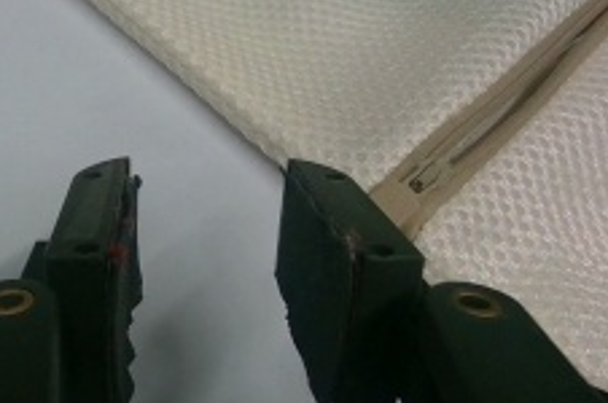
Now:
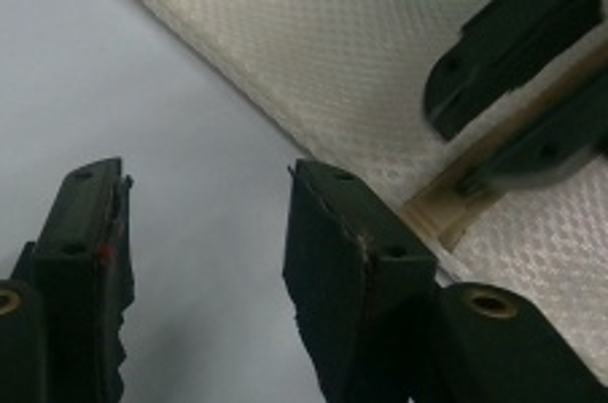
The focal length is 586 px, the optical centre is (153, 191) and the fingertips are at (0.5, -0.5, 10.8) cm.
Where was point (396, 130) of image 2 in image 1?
[350, 123]
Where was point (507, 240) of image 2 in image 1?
[465, 235]
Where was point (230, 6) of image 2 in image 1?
out of view
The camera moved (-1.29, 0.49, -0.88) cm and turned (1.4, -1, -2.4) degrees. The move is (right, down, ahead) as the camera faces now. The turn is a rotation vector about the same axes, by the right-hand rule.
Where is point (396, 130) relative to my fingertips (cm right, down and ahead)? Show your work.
Match in image 1: (350, 123)
Lens distortion: small
Corrected for the turn = (350, 123) rotated by (-1.4, 1, 2.4) degrees = (363, 146)
Disparity in x = 363 − 396 = -33 px
Pixels from centre = 363 − 153 = 210 px
Depth = (focal length × move right − pixels from centre × move ahead) / disparity = (586 × (-1.29) − 210 × (-0.88)) / (-33) = (-755.94 − (-184.8)) / (-33) = -571.14 / (-33) = 17.3 cm
Right of the camera = (x − centre x) × depth / focal length = (396 − 153) × 17.3 / 586 = 7.2 cm
Down from the camera = (y − centre y) × depth / focal length = (130 − 191) × 17.3 / 586 = -1.8 cm
From the fingertips = (right, down, depth) − fingertips = (7.2, -1.8, 17.3) − (0.5, -0.5, 10.8) = (6.7, -1.3, 6.5) cm
Is that point where the fingertips would close? no
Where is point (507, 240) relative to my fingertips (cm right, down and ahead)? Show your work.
Match in image 1: (465, 235)
Lens distortion: small
Corrected for the turn = (465, 235) rotated by (-1.4, 1, 2.4) degrees = (477, 263)
Disparity in x = 477 − 507 = -30 px
Pixels from centre = 477 − 153 = 324 px
Depth = (focal length × move right − pixels from centre × move ahead) / disparity = (586 × (-1.29) − 324 × (-0.88)) / (-30) = (-755.94 − (-285.12)) / (-30) = -470.82 / (-30) = 15.7 cm
Right of the camera = (x − centre x) × depth / focal length = (507 − 153) × 15.7 / 586 = 9.5 cm
Down from the camera = (y − centre y) × depth / focal length = (240 − 191) × 15.7 / 586 = 1.3 cm
From the fingertips = (right, down, depth) − fingertips = (9.5, 1.3, 15.7) − (0.5, -0.5, 10.8) = (9.0, 1.8, 4.9) cm
Is that point where the fingertips would close? no
